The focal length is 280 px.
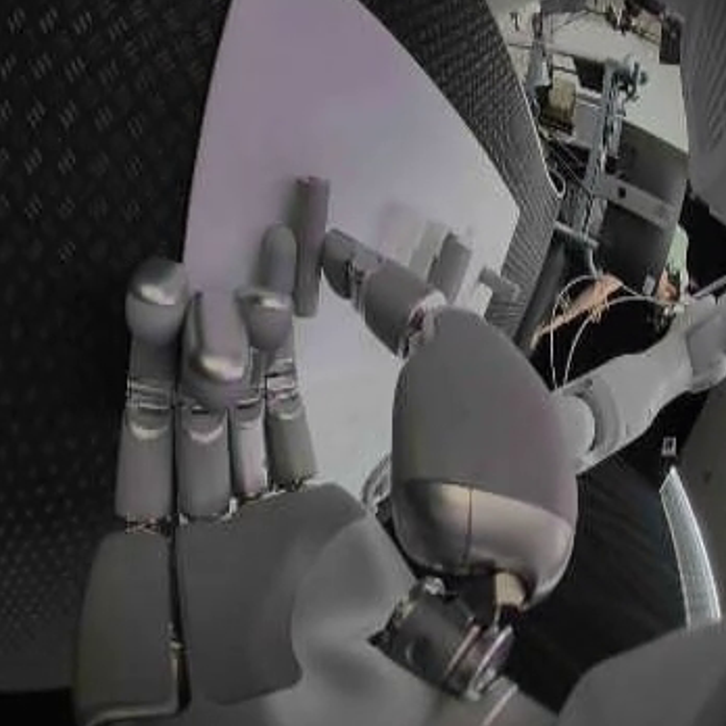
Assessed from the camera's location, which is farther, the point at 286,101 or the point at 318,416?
the point at 318,416

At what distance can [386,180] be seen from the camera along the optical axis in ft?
0.47

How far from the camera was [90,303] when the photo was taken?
0.07 metres

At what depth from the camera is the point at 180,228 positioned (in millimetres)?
85

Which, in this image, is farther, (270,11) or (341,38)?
(341,38)

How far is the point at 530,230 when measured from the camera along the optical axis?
1.397ft

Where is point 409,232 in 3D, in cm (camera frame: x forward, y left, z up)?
(17.8, -3.3, 6.9)

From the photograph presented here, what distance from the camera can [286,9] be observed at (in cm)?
6.8

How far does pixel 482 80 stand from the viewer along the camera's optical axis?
0.557 feet

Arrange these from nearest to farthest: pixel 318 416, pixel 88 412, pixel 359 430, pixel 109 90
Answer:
pixel 109 90, pixel 88 412, pixel 318 416, pixel 359 430

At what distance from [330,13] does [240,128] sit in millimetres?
59

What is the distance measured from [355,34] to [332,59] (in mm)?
18

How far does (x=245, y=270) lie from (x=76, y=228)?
0.229 ft

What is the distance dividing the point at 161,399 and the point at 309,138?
102 mm

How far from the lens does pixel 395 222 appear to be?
0.537 feet

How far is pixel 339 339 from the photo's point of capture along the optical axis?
0.578 feet

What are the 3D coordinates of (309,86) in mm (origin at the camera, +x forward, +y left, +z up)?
(91, 19, 91)

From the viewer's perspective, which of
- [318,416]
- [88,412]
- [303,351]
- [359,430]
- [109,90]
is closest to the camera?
[109,90]

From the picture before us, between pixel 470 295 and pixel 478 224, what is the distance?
0.215ft

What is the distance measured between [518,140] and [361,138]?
256 mm

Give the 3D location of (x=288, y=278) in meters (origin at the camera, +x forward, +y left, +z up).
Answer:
(0.116, 0.032, 0.029)

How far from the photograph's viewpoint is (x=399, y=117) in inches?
5.14
